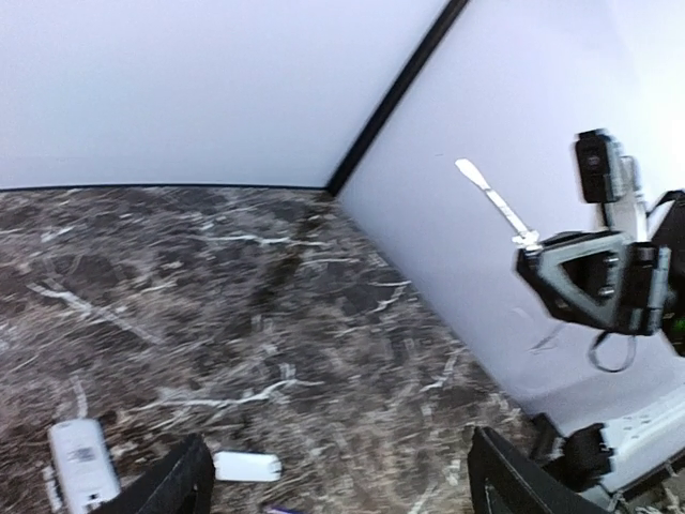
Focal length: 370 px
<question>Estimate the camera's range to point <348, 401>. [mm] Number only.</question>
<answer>435</answer>
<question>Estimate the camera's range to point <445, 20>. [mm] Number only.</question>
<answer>672</answer>
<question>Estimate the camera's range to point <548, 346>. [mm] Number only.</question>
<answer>642</answer>
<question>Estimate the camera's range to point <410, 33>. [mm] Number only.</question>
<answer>679</answer>
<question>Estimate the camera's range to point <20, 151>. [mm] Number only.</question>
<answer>358</answer>
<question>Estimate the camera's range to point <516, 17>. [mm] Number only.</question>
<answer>590</answer>
